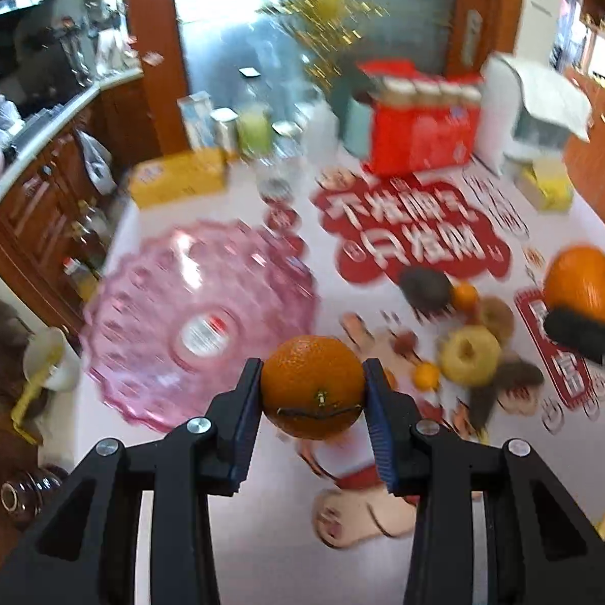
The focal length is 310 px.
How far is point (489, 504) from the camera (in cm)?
5.9
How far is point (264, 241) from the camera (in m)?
0.384
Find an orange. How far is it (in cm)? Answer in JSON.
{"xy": [313, 387], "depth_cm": 9.7}
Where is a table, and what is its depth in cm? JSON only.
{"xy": [259, 529], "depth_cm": 24.4}
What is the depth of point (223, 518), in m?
0.248
